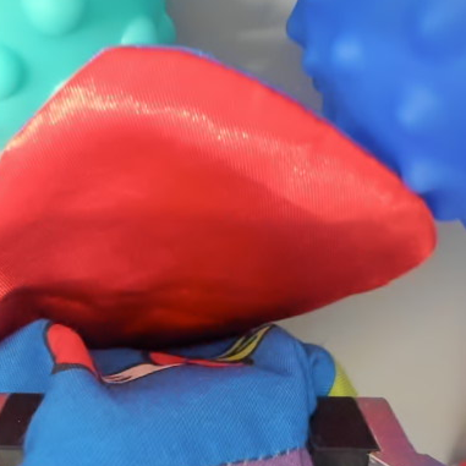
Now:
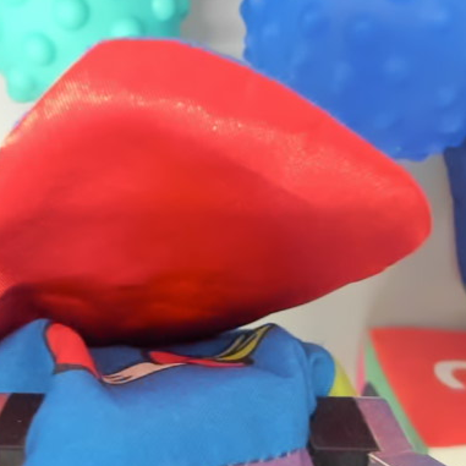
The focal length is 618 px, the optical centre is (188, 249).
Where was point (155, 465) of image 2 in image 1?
moved
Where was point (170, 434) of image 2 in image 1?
moved
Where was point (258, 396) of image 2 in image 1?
moved
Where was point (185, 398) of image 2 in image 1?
moved
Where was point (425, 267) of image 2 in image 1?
out of view
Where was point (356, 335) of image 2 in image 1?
out of view
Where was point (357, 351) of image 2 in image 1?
out of view
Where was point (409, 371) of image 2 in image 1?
out of view
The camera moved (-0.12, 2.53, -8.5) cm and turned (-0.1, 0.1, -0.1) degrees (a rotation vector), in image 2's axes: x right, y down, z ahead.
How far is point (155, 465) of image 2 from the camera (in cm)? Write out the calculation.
Same point in image 1: it moved, so can't triangulate
Depth by eye ≈ 8.4 cm
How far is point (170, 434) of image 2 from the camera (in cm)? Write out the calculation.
Same point in image 1: it moved, so can't triangulate
Depth by eye ≈ 8.7 cm
